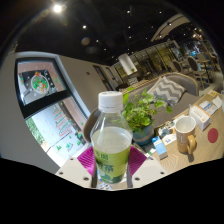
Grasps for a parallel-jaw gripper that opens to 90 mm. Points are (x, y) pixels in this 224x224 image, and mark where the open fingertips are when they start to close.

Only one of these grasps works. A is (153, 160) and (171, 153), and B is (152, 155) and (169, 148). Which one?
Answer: B

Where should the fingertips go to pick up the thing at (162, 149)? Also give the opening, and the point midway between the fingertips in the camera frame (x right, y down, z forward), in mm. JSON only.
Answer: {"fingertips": [[154, 152], [165, 146]], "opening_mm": 62, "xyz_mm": [212, 171, 320]}

